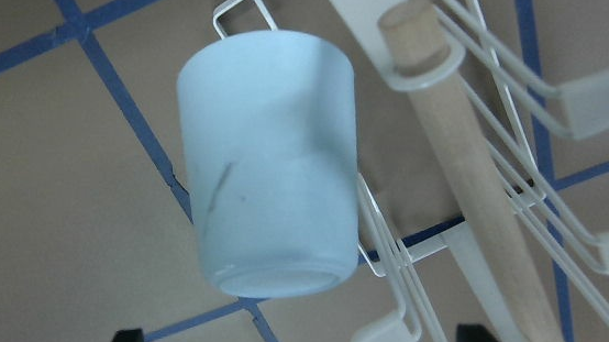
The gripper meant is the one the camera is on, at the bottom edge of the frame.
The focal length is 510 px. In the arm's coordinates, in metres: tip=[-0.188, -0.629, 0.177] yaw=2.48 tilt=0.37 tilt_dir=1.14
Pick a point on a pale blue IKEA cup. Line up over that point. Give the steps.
Pale blue IKEA cup: at (268, 96)
Going straight down, the gripper lands at: (251, 114)
Gap right in the picture ≈ -0.005 m (measured parallel to the ground, though from here the point appears right of the landing spot)
Gap up in the picture ≈ 0.067 m
Picture right, in the arm's axes = (cos(yaw), sin(yaw)) = (cos(2.48), sin(2.48)) = (-0.789, 0.614)
Picture up, in the arm's axes = (-sin(yaw), cos(yaw)) = (-0.614, -0.789)
Move = gap right × picture right + gap up × picture up = -0.005 × (-0.789, 0.614) + 0.067 × (-0.614, -0.789) = (-0.037, -0.056) m
New position = tip + move = (-0.188, -0.629) + (-0.037, -0.056) = (-0.225, -0.685) m
Length of the move = √((-0.037)² + (-0.056)²) = 0.067 m
Lined up before moving (within 0.02 m)? 0.067 ≥ 0.02, so no
